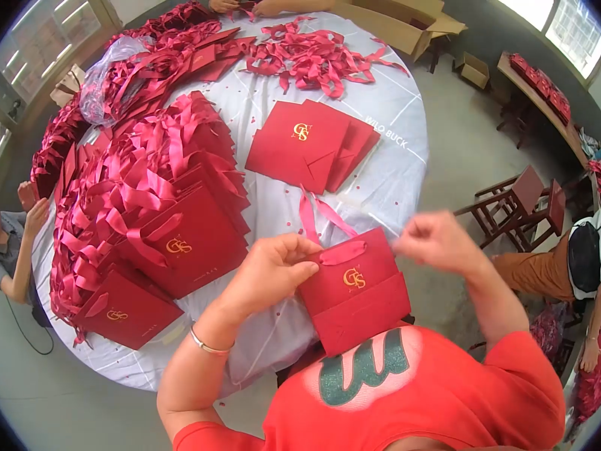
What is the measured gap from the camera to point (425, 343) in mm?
223

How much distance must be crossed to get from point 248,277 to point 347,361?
0.532ft

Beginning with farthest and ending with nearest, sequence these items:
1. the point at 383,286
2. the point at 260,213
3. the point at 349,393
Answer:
the point at 260,213 > the point at 383,286 > the point at 349,393

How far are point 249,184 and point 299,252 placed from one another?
0.485 feet

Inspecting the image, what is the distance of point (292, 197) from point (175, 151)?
184 millimetres

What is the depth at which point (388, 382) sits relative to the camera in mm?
203

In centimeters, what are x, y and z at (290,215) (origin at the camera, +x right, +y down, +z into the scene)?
(-1.5, -1.4, 33.8)

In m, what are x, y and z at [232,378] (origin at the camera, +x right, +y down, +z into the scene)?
(-0.098, 0.216, 0.265)

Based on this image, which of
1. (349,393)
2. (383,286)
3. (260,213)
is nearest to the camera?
(349,393)

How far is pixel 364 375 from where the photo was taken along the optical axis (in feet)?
0.739

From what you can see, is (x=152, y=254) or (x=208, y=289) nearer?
(x=152, y=254)

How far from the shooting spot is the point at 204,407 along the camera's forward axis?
0.734ft

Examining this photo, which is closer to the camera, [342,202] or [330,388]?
[330,388]

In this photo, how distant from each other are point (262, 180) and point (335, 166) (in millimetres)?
116

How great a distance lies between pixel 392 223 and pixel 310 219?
4.79 inches

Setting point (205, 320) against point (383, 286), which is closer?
point (205, 320)

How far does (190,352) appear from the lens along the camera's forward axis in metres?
0.211

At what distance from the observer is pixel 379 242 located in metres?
0.301

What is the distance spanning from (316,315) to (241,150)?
0.297 m

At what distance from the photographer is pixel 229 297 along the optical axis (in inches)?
8.83

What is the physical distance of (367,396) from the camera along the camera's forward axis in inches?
7.75

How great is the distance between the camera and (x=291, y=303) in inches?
11.65

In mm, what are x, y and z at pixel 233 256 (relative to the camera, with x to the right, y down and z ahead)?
(-94, 43, 312)
